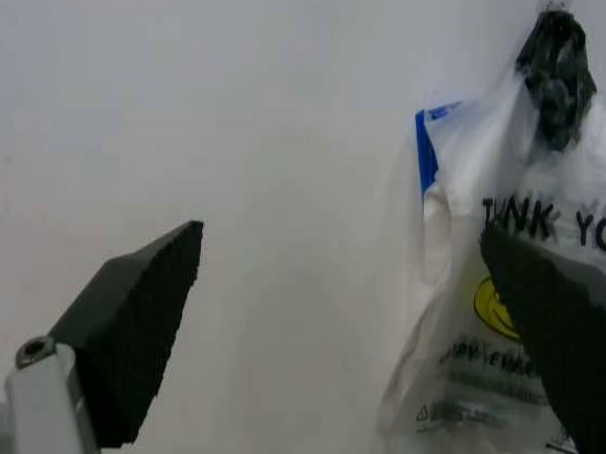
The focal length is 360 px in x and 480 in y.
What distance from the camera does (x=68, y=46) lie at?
0.39m

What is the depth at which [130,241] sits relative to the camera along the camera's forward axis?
42.3 cm

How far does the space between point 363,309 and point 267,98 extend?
224 millimetres

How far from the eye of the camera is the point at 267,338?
44.2cm

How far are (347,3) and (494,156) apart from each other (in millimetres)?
202

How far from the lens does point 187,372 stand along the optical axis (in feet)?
1.45

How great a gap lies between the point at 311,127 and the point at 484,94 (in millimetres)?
205

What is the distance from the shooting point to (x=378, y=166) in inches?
16.72

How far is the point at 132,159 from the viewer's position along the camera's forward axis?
16.20 inches

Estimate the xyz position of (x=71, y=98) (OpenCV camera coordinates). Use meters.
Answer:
(-0.255, -0.107, 0.400)

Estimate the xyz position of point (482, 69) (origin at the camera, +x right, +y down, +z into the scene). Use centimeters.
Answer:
(21.1, -13.9, 41.6)

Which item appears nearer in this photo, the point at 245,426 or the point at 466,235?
the point at 466,235

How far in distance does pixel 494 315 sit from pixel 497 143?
0.16 meters

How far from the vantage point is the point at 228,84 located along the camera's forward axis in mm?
407

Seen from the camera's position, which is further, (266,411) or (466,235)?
(266,411)

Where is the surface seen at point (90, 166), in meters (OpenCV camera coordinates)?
(-0.241, -0.052, 0.410)

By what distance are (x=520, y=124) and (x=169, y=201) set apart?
39.9 centimetres

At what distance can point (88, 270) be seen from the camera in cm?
42.4

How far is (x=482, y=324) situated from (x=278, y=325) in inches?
9.76

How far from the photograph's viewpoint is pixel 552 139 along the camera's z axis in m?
0.39
